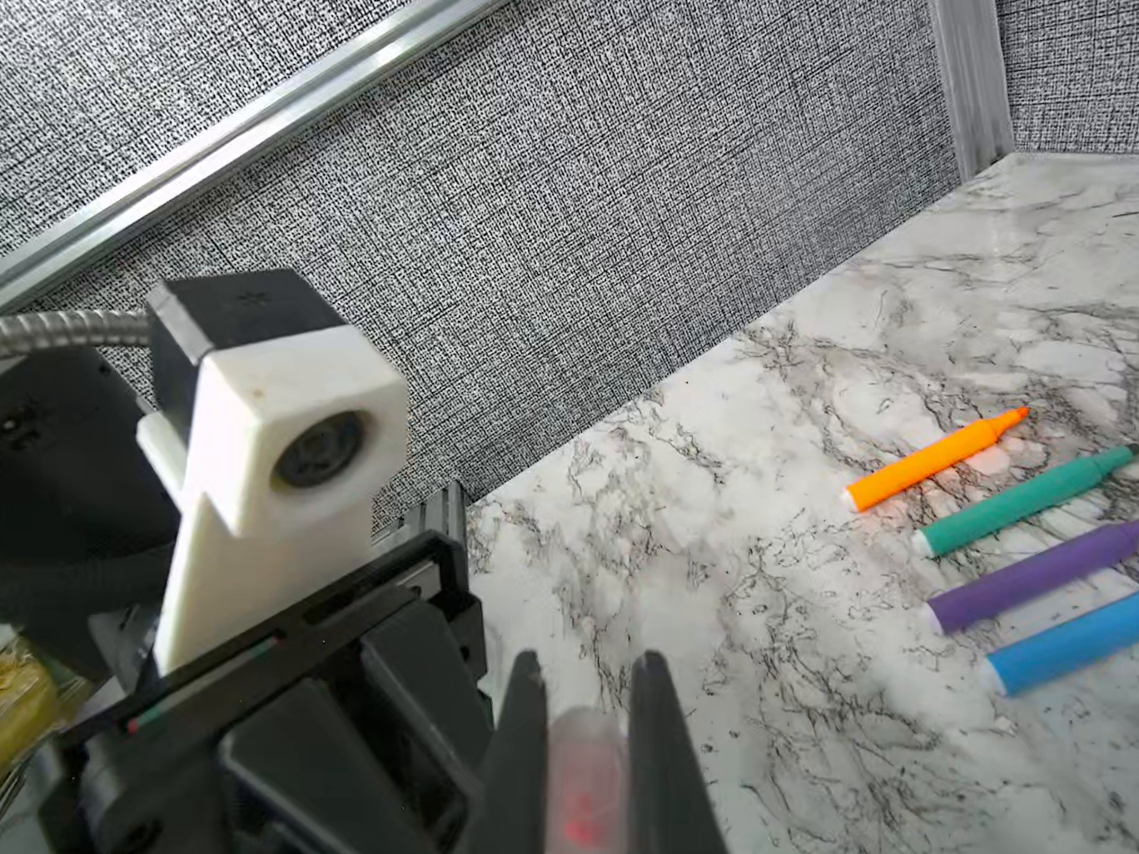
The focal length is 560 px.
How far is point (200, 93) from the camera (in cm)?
48.0
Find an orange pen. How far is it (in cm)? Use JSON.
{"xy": [921, 465], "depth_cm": 34.8}
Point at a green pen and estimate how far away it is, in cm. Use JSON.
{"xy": [1071, 479], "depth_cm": 29.5}
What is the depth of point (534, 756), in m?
0.071
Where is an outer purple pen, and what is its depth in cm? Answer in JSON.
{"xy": [1098, 548], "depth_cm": 26.4}
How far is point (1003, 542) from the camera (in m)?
0.298
